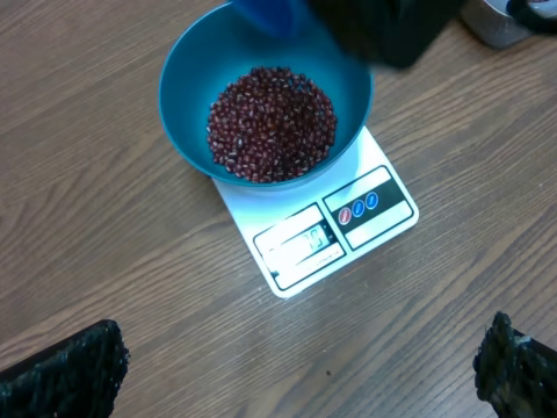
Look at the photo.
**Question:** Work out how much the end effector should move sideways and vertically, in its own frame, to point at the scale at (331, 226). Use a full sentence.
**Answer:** To center the scale at (331, 226) on the tool axis, the gripper moves 2.0 centimeters to the right and 9.2 centimeters down.

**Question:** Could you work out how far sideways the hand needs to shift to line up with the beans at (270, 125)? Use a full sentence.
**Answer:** Relative to the jaws, the side-to-side position of the beans at (270, 125) is 3.4 centimeters to the left.

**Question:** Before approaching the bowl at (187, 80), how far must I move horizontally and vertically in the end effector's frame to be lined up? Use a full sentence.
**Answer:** To center the bowl at (187, 80) on the tool axis, the gripper moves 10.4 centimeters to the left and 3.0 centimeters up.

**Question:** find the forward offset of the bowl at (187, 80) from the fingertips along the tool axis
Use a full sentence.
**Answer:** For the fingertips to be even with the bowl at (187, 80), the arm must advance 26.5 centimeters.

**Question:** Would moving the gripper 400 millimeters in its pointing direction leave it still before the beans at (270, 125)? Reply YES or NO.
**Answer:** NO

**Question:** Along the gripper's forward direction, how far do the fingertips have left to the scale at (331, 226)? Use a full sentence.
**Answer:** Measured along the approach axis, the fingertips are short of the scale at (331, 226) by 23.0 centimeters.

